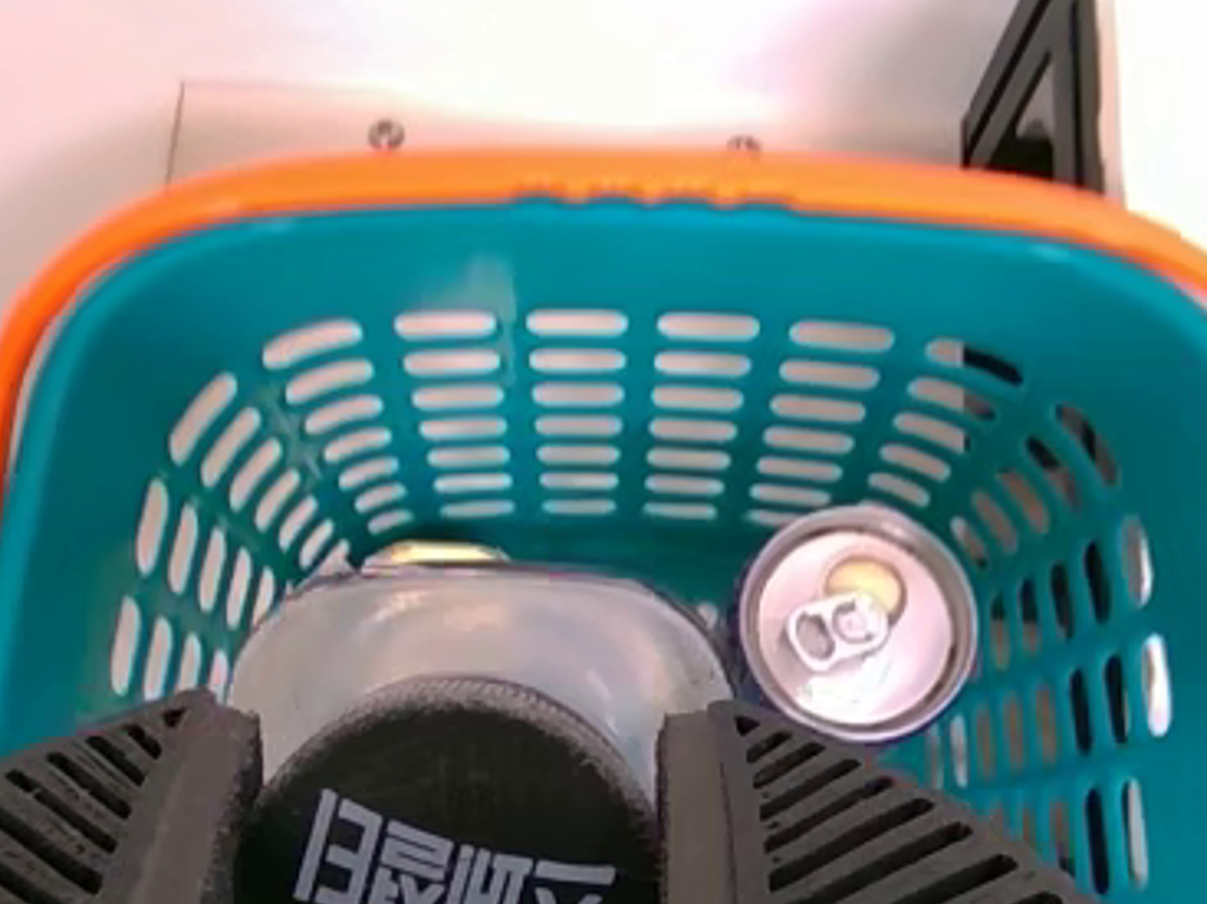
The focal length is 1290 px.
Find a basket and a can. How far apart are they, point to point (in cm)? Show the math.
Basket: at (573, 359), depth ≈ 34.7 cm
Can: at (860, 622), depth ≈ 29.5 cm
Offset in the image plane ≈ 9.6 cm
Depth offset = 34.7 - 29.5 = 5.2 cm
Total distance = sqrt(offset in the image plane^2 + depth offset^2) = sqrt(9.6^2 + 5.2^2) = 10.9 cm
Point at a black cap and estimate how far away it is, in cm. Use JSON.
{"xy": [452, 859], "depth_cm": 11.1}
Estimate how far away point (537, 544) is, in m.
0.448
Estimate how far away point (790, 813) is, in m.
0.105
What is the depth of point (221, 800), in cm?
10.7
